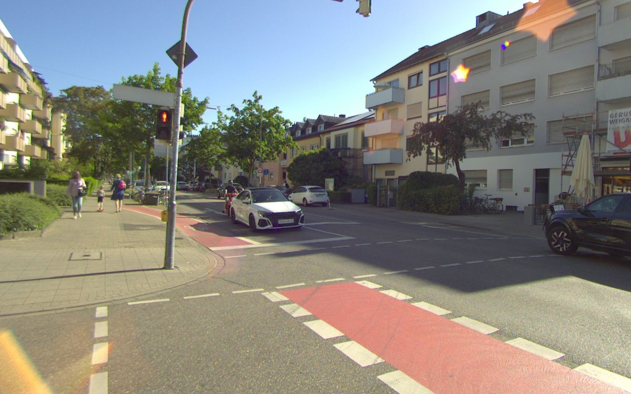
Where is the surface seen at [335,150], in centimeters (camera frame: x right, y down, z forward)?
(235, -526, 4544)

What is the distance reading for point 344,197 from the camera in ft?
107

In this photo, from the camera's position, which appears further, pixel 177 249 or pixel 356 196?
pixel 356 196

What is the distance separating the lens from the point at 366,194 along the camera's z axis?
93.3 ft

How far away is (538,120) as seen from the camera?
24505 mm

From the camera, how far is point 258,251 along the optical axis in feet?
30.0

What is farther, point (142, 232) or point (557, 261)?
point (142, 232)

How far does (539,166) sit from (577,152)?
6.90 metres

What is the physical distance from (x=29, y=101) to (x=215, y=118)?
21.3 metres

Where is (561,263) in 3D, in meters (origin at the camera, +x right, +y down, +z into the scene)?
(4.91, 1.28, 7.75)

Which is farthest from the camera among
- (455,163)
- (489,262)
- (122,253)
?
(455,163)

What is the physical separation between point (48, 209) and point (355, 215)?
1246 centimetres

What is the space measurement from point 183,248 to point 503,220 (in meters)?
14.6

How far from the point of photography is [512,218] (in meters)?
18.8

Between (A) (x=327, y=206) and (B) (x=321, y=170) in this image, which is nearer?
(A) (x=327, y=206)

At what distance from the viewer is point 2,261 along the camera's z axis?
6979mm

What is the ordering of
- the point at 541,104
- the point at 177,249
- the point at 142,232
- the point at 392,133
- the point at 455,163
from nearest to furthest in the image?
the point at 177,249
the point at 142,232
the point at 541,104
the point at 455,163
the point at 392,133

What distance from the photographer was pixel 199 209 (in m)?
21.1

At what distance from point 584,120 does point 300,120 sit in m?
42.4

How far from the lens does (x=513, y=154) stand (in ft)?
85.3

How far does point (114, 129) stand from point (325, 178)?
1738cm

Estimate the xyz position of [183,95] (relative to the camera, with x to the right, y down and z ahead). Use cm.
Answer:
(-982, -727, 2893)

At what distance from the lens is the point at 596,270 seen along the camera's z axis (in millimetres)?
7173
